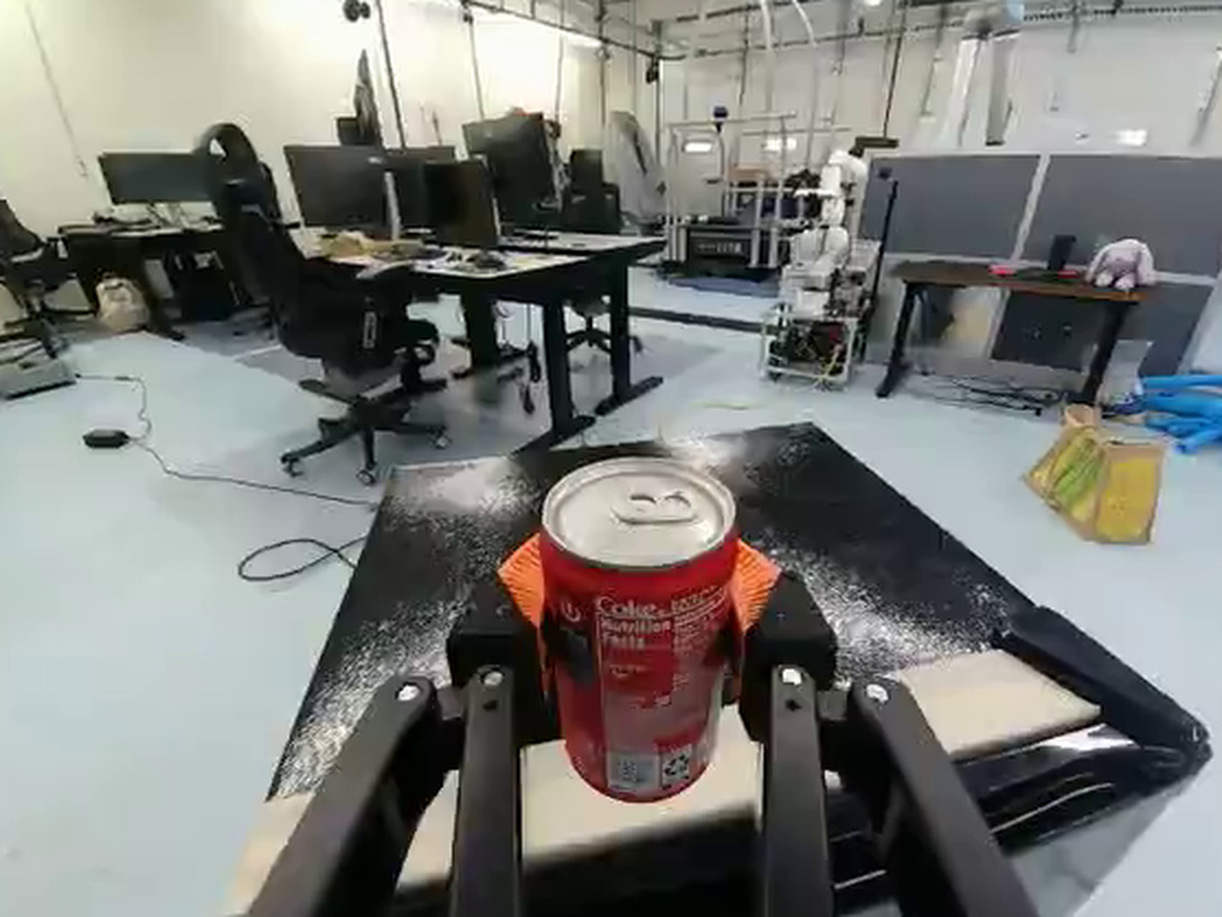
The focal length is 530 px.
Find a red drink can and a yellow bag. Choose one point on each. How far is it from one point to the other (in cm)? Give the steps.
Red drink can: at (635, 531), depth ≈ 14.6 cm
Yellow bag: at (1098, 479), depth ≈ 171.2 cm
Difference in the image plane ≈ 151.7 cm
Depth difference = 171.2 − 14.6 = 156.6 cm
Distance = √(difference in the image plane² + depth difference²) = √(151.7² + 156.6²) = 218.0 cm
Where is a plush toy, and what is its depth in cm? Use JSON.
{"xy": [1124, 264], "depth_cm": 226.7}
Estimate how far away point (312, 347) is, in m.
1.90
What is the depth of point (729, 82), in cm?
625.6
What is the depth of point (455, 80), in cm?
566.6
